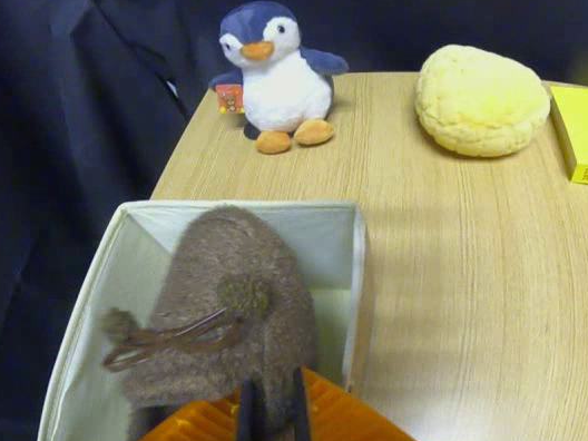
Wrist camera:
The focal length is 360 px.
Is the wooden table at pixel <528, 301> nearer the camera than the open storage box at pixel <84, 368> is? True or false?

false

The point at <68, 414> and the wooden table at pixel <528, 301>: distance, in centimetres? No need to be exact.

about 42cm

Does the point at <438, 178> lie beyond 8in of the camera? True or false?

true

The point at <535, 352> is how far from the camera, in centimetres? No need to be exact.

about 28cm

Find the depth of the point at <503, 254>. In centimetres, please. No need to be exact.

about 35cm

